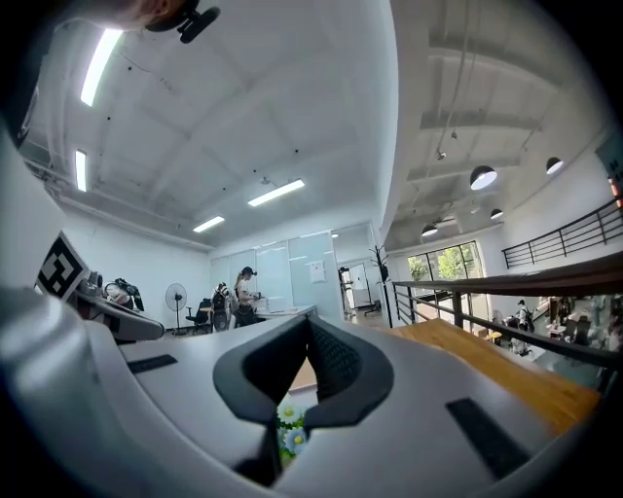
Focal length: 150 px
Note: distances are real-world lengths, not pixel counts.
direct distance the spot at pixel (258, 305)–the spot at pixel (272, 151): 3.2 m
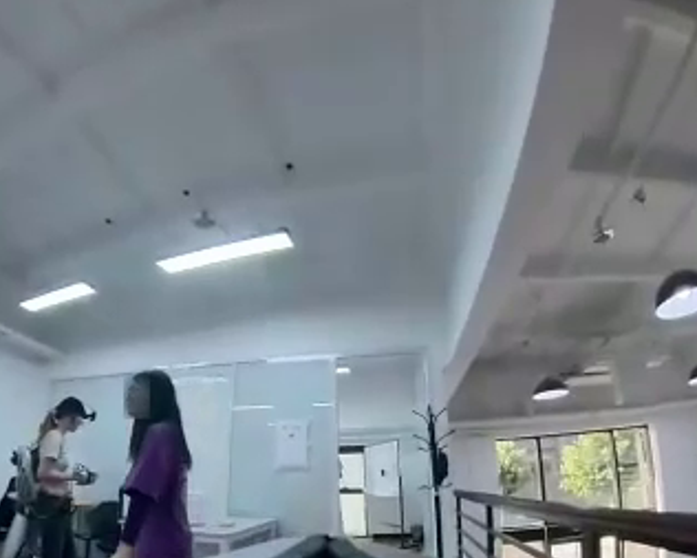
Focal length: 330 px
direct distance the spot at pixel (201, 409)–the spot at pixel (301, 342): 1.3 m
